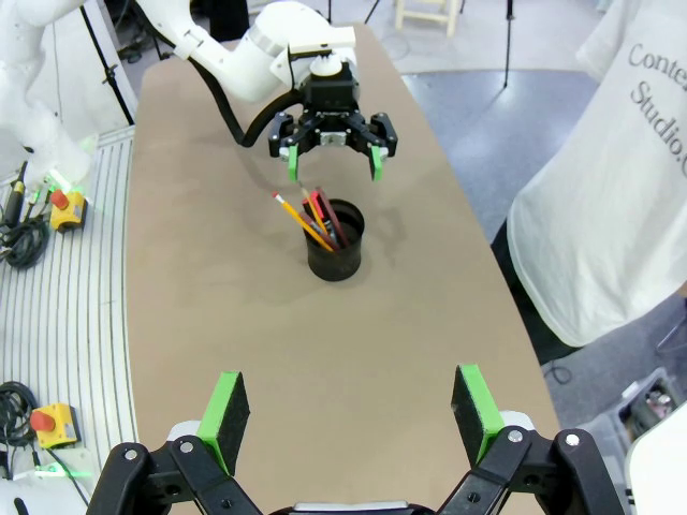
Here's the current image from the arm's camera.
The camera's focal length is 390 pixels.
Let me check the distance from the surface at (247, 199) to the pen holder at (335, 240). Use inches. About 8.0 in.
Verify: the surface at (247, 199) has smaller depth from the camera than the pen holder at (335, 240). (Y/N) N.
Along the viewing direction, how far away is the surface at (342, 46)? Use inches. About 17.2 in.
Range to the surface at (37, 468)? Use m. About 0.488 m.
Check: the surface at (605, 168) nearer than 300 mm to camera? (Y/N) N.
